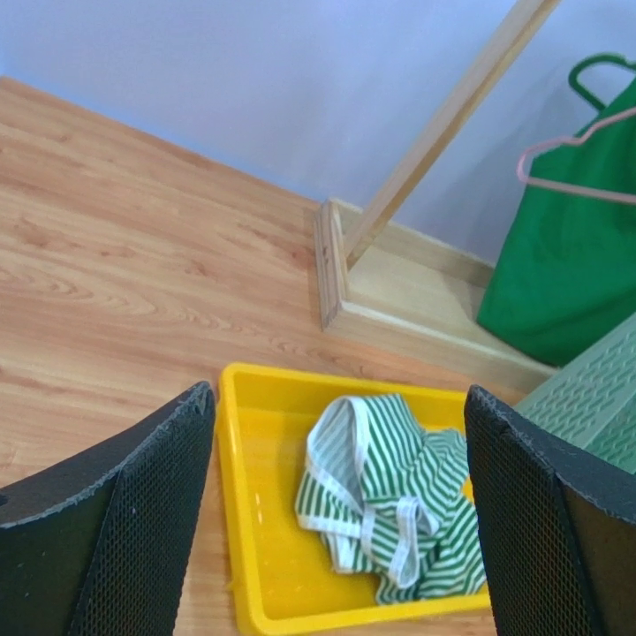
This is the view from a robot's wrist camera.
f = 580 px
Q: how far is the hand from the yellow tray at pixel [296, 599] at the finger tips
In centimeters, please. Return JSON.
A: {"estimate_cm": 42.8}
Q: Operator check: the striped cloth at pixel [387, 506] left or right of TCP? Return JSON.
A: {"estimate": "right"}
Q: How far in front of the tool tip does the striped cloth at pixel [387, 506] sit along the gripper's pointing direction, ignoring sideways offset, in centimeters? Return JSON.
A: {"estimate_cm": 13.1}
